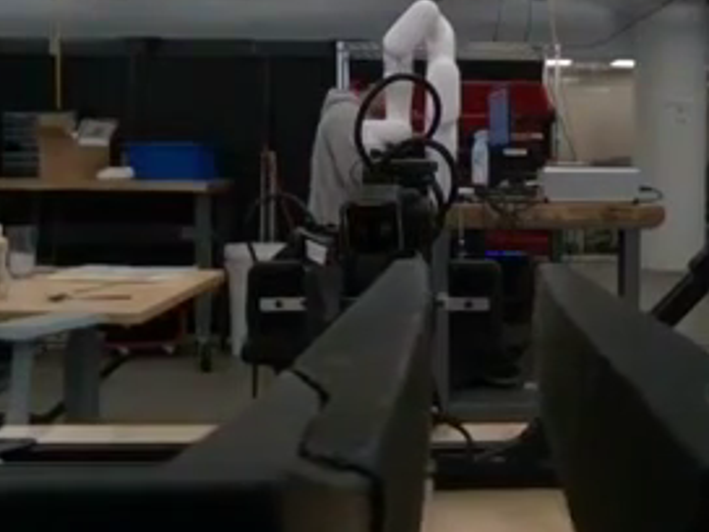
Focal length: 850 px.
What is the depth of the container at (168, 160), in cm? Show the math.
Real span ≈ 43.0 cm
Opposite edges: (129, 161), (215, 161)
Span in the image = 215 - 129 = 86 px
Distance from the camera = focal length × real span / span in the image = 850 × 43.0 / 86 = 425.0 cm
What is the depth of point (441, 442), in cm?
81.7
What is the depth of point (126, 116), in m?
4.53
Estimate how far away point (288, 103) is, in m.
4.60
